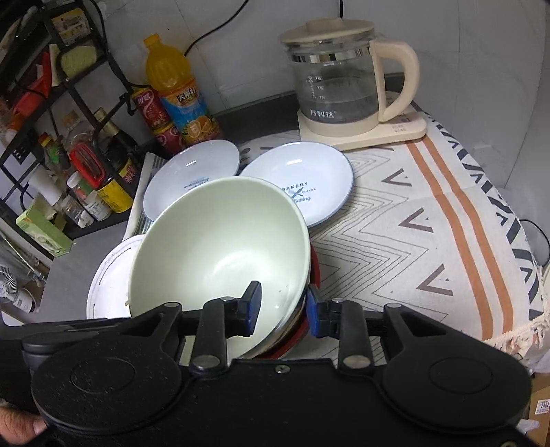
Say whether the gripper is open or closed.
The gripper is partly open, with its fingers on either side of the pale bowl's rim.
Is the cloth-covered counter at pixel column 430, row 206 in excess of 17 cm from the lens?
yep
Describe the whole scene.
A black gripper is reaching over a kitchen counter partly covered by a patterned cloth with orange stripes. A pale bowl is tilted up at the gripper, with several white plates around it. A glass kettle with a cream handle stands at the back, and a dark rack of bottles and jars is on the left.
Please determine how far apart the cloth-covered counter at pixel column 430, row 206 and the spot at column 431, row 235 are.
It's about 4.7 cm.
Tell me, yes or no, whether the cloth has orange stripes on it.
Yes, the cloth has orange stripes.
distance from camera to the spot at column 395, row 106?
Roughly 35.8 cm.
